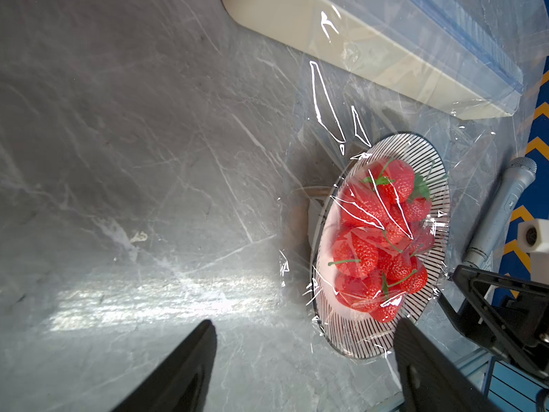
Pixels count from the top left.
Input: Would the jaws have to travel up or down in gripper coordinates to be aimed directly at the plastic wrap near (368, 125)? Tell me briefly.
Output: Shift up.
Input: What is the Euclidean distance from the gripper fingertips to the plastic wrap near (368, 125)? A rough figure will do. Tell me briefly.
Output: Around 19 centimetres to the plastic wrap near (368, 125).
